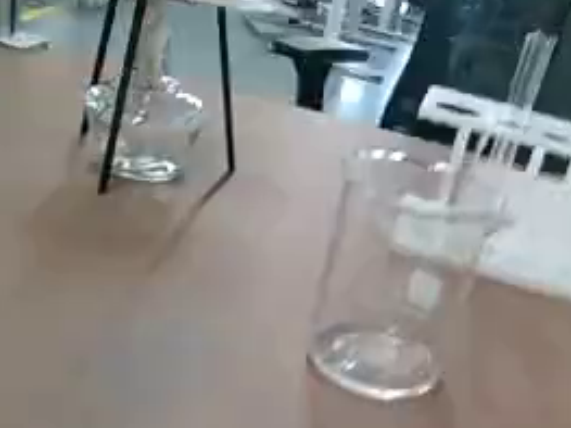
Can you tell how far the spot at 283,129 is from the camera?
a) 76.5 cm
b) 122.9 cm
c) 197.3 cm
a)
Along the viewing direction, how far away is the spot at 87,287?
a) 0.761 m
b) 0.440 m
b)
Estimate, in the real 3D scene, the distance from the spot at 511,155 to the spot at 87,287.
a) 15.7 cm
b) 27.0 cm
b)
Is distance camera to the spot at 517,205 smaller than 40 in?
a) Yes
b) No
a)
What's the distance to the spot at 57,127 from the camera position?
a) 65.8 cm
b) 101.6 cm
a)
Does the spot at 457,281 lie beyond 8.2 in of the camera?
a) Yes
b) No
a)
